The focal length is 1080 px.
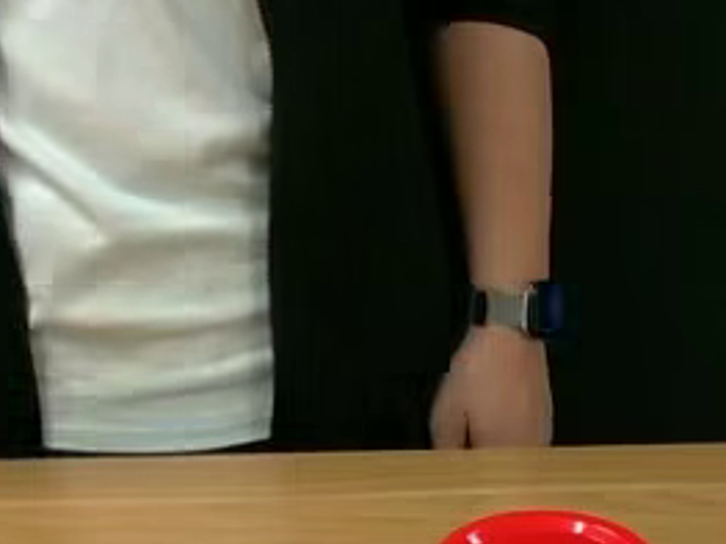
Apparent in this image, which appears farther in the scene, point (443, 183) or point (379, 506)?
point (443, 183)

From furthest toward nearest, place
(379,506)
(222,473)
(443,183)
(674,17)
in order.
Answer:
(674,17), (443,183), (222,473), (379,506)

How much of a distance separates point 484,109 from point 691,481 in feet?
0.835

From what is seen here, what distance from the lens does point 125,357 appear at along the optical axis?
681 mm

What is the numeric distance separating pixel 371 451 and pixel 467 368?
0.084 metres

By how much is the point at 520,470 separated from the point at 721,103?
16.98 inches

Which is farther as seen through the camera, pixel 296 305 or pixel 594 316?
pixel 594 316

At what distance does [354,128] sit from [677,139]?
36.0cm

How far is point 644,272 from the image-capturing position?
0.917m

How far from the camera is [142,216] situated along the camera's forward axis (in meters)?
0.655

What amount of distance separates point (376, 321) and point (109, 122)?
0.195 metres

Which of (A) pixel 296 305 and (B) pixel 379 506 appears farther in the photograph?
(A) pixel 296 305

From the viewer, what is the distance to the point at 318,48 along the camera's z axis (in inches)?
24.84

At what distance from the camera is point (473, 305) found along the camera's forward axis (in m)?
0.678

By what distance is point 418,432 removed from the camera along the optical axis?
0.701m

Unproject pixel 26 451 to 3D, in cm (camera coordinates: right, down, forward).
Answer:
(-21.9, 11.8, 70.5)

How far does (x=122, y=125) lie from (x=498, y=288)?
241 mm

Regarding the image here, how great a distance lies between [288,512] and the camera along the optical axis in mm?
570

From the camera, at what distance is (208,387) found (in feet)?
2.250

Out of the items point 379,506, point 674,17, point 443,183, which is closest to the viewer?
point 379,506

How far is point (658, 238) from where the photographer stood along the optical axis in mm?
909

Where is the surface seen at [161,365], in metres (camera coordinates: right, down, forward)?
(-0.126, 0.060, 0.682)

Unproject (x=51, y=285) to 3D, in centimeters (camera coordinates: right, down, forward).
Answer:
(-18.8, 1.0, 66.6)
